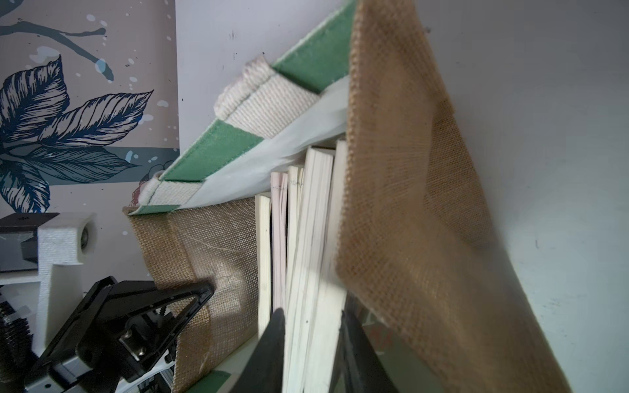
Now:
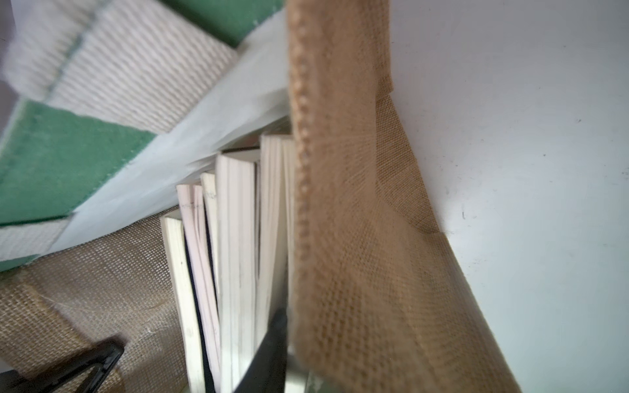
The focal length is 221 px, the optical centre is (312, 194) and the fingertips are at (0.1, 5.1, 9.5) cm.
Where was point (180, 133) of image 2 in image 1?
[277, 138]
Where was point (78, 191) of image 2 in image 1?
[213, 166]
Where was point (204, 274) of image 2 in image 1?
[280, 241]
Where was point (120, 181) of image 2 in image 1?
[235, 163]
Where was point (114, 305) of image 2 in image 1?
[212, 251]
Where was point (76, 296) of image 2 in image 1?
[192, 236]
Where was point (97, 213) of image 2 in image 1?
[216, 182]
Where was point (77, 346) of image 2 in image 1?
[187, 276]
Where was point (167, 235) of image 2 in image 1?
[259, 208]
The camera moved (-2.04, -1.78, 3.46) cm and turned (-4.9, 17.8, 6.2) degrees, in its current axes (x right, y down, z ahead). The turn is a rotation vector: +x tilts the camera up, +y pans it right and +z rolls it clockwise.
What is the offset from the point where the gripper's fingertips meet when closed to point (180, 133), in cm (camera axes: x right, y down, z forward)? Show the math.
Match in image 1: (277, 138)
Lens distortion: small, but non-square pixels can throw off triangulation
Estimated depth ≈ 7.9 cm
Right of the camera = (x - centre x) × depth / focal length = (180 - 312) × 7.9 / 221 = -4.7 cm
Down from the camera = (y - centre y) × depth / focal length = (133 - 194) × 7.9 / 221 = -2.2 cm
From the fingertips = (right, down, depth) - fingertips = (-4.7, -2.2, 7.9) - (0.1, 5.1, 9.5) = (-4.8, -7.3, -1.6) cm
Between the fingers? no
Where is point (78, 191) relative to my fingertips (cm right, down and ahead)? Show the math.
Match in image 1: (213, 166)
Lens distortion: small
Corrected for the turn = (213, 166) rotated by (4.9, -17.8, -6.2) degrees = (107, 156)
Parallax in y = 156 - 191 = -35 px
Pixels from centre = 156 - 194 = -38 px
Depth = (focal length × move down - pixels from centre × move ahead) / parallax = (221 × (-1.78) - (-38) × 3.46) / (-35) = (-393.38 - (-131.48)) / (-35) = -261.9 / (-35) = 7.5 cm
Right of the camera = (x - centre x) × depth / focal length = (78 - 312) × 7.5 / 221 = -7.9 cm
Down from the camera = (y - centre y) × depth / focal length = (191 - 194) × 7.5 / 221 = -0.1 cm
From the fingertips = (right, down, depth) - fingertips = (-7.9, -0.1, 7.5) - (0.1, 5.1, 9.5) = (-8.0, -5.2, -2.0) cm
Between the fingers? no
